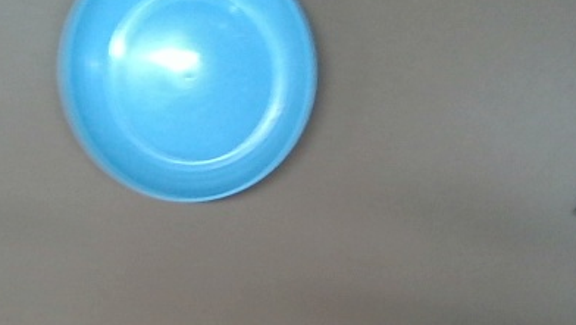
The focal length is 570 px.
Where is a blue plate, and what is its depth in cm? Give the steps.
Pixel: (187, 59)
Endpoints: (59, 69), (315, 69)
Apparent size = 315 - 59 = 256 px
Real size: about 20.1 cm
Depth = focal length * real size / apparent size = 570 * 20.1 / 256 = 44.8 cm
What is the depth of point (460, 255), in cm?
49.4
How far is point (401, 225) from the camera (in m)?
0.49
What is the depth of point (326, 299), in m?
0.51
